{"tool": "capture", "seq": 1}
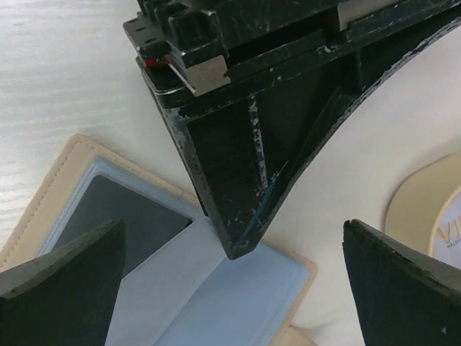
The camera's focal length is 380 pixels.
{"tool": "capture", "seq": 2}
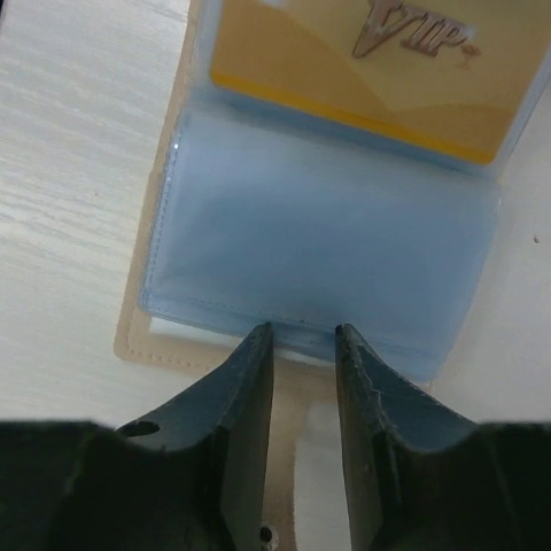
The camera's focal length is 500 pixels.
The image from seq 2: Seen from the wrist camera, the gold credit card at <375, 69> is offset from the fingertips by 2 cm right.
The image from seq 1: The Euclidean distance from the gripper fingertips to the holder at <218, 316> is 9 cm.
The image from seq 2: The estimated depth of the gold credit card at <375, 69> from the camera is 13 cm.
